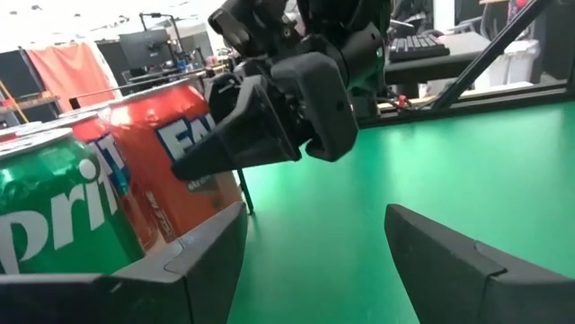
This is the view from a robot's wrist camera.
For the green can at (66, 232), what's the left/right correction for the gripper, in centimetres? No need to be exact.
left 12 centimetres
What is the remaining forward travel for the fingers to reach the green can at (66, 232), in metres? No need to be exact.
0.03 metres
